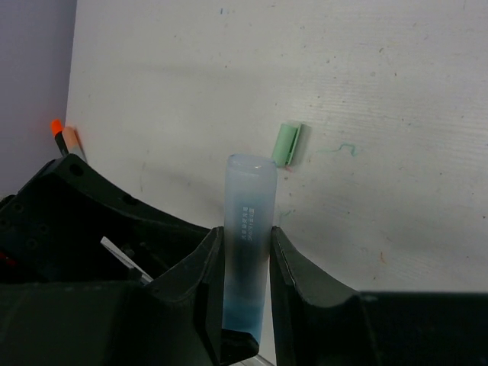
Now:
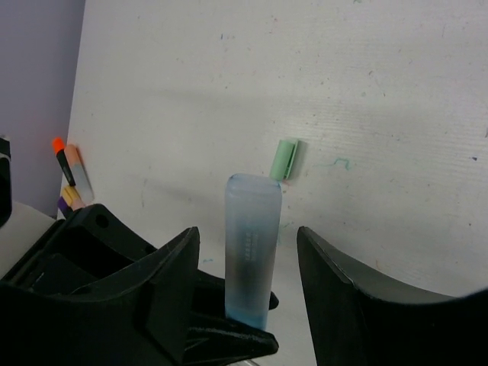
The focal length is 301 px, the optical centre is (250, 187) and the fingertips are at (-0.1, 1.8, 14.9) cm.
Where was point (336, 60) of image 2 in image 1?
[344, 36]
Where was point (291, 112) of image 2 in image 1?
[294, 93]
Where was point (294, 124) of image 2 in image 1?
[297, 106]
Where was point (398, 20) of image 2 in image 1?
out of view
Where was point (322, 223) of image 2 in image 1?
[325, 211]
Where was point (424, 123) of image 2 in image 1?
[438, 106]
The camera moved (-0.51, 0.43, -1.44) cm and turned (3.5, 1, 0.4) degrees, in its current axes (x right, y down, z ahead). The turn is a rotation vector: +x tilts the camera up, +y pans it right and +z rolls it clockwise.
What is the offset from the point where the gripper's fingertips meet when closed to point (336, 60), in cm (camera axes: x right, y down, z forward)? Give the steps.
In image 1: (344, 36)
Lens distortion: small
With the camera's turn undone = (344, 36) rotated by (-3.5, -1, -0.4) degrees = (335, 58)
Parallax in y = 58 − 60 = -2 px, too small to triangulate
Estimated depth ≈ 27.6 cm
Right of the camera ≈ 8.0 cm
Down from the camera ≈ -11.8 cm
Offset = (right, down, depth) − fingertips = (8.0, -11.8, 27.6) − (-0.1, 1.8, 14.9) = (8.1, -13.6, 12.7) cm
Between the fingers? no
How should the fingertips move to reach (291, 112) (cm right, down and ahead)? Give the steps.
In image 1: (294, 93)
Lens distortion: small
With the camera's turn undone = (294, 93) rotated by (-3.5, -1, -0.4) degrees = (287, 113)
Parallax in x = 287 − 291 = -4 px, too small to triangulate
Estimated depth ≈ 30.2 cm
Right of the camera = (x − centre x) × depth / focal length = (291 − 250) × 30.2 / 301 = 4.1 cm
Down from the camera = (y − centre y) × depth / focal length = (112 − 187) × 30.2 / 301 = -7.5 cm
Offset = (right, down, depth) − fingertips = (4.1, -7.5, 30.2) − (-0.1, 1.8, 14.9) = (4.2, -9.3, 15.3) cm
Between the fingers? no
